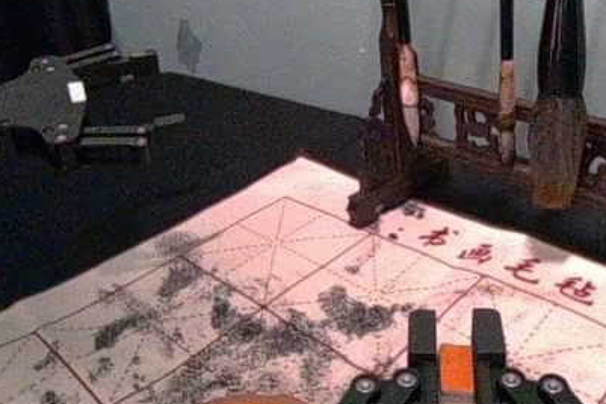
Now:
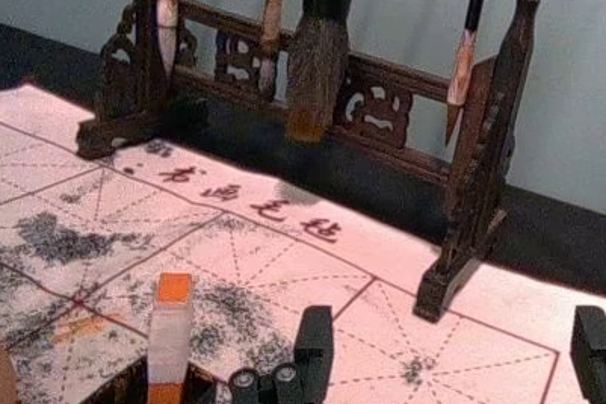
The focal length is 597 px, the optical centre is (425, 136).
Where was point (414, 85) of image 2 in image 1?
out of view
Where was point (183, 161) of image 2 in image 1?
[437, 221]
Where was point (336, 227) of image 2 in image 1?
[590, 287]
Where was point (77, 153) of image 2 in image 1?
[350, 222]
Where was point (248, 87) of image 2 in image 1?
[489, 153]
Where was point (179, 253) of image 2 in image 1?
[451, 324]
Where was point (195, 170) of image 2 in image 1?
[449, 230]
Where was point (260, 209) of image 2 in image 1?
[514, 271]
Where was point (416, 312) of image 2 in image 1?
out of view
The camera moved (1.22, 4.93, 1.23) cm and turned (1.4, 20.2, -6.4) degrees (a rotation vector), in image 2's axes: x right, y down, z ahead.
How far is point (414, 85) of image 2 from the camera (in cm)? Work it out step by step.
In image 1: out of view, so can't triangulate
Estimated depth ≈ 32.0 cm
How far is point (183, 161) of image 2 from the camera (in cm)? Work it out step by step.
In image 1: (437, 221)
Lens distortion: small
Corrected for the turn = (437, 221) rotated by (-1.4, -20.2, 6.4) degrees = (208, 230)
Shift in y = 230 - 161 = 69 px
Pixels from centre = 230 - 136 = 94 px
Depth = (focal length × move down - pixels from centre × move ahead) / shift = (597 × 4.93 - 94 × 1.23) / 69 = (2943.21 - 115.62) / 69 = 2827.59 / 69 = 41.0 cm
